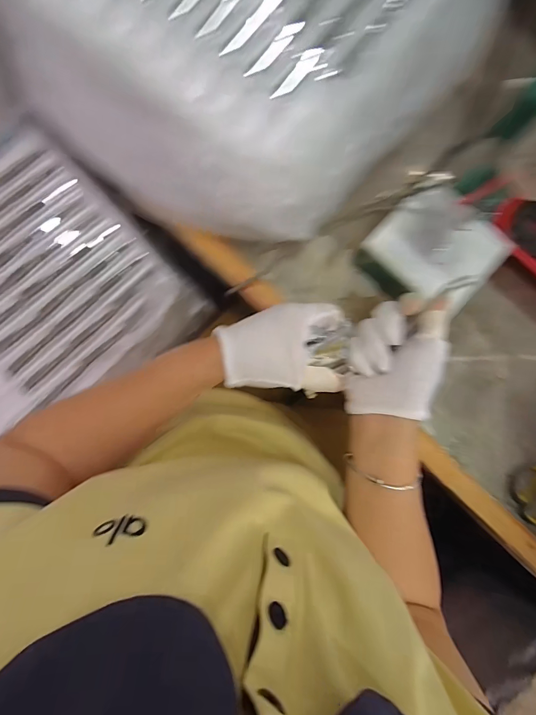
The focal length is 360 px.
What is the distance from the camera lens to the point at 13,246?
1.610 feet

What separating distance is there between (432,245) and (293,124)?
0.193 metres

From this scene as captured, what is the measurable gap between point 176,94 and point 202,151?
56mm

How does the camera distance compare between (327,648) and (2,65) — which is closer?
(327,648)

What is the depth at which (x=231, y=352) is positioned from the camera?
293 millimetres

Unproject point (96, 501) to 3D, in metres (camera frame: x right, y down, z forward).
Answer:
(-0.106, 0.089, 0.221)

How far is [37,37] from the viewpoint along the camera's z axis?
0.336 meters

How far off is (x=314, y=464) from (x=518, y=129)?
12.73 inches

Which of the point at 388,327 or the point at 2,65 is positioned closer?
the point at 388,327

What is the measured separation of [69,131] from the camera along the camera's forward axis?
0.380 m

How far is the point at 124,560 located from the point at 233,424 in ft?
0.716

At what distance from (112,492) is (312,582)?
0.138 meters

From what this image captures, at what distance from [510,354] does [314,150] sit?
0.332 m

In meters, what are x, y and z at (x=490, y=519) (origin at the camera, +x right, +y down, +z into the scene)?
(0.251, 0.183, 0.402)

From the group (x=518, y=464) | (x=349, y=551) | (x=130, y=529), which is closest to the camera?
(x=130, y=529)

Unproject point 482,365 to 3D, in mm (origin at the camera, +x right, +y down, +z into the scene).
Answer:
(264, 10, 440)

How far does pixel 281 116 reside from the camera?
329 millimetres

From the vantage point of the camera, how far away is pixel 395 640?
203mm

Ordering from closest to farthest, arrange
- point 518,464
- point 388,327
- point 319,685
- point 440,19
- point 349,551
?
point 319,685 < point 349,551 < point 388,327 < point 440,19 < point 518,464

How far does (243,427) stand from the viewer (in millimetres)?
396

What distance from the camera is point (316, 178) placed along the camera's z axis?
31.6 cm

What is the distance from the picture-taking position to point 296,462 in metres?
0.366

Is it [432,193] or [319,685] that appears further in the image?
[432,193]
